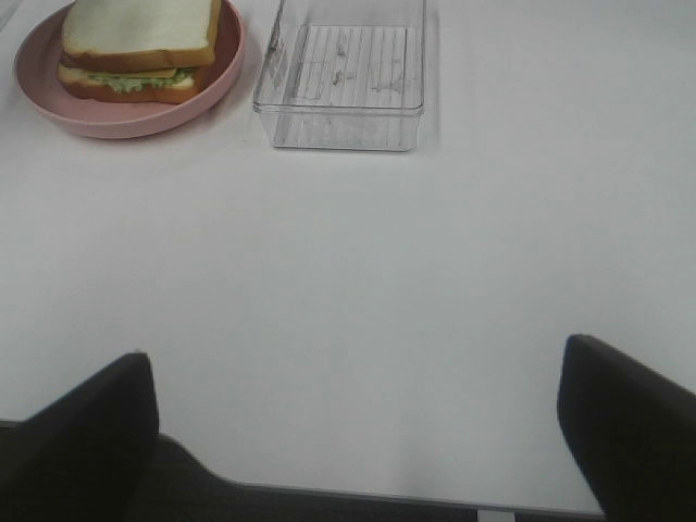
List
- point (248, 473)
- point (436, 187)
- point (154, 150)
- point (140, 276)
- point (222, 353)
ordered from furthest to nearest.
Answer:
point (154, 150) > point (436, 187) > point (140, 276) > point (222, 353) > point (248, 473)

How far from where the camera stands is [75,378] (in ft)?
1.133

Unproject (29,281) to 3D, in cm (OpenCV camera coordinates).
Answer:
(-22.4, 2.8, 38.7)

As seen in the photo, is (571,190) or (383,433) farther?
(571,190)

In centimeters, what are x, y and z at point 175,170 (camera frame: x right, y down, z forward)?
(-14.0, -5.7, 44.1)

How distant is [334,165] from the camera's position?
0.435 metres

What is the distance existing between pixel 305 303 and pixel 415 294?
0.075m

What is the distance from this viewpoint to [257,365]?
1.129ft

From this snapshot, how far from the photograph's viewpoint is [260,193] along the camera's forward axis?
0.423 meters

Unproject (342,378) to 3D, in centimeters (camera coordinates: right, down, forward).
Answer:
(-0.4, 8.5, 33.7)

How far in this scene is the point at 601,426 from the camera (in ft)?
0.339

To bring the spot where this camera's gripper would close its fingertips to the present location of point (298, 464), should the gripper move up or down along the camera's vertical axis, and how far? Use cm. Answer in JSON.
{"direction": "down", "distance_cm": 9.6}

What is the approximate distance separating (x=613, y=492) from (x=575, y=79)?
444 mm

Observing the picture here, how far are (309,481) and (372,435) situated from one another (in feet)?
0.141

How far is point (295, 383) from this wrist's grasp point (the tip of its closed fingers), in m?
0.226

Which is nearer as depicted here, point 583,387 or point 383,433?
point 583,387

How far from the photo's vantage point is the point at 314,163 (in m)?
0.438

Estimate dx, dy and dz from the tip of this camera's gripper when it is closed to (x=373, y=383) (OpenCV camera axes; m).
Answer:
(0.015, 0.056, 0.214)

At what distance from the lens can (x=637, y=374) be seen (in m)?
0.098

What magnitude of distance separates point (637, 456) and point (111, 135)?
442 mm

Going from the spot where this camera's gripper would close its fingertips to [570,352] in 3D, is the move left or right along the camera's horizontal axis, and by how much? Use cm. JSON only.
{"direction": "right", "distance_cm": 4.6}

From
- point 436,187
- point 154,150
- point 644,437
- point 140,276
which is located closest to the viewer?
point 644,437

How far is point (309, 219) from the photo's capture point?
40.7 centimetres

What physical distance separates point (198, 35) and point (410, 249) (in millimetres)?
251

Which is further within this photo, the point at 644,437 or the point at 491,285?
the point at 491,285

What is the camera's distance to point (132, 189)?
0.431 metres

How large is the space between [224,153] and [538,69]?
28.5 cm
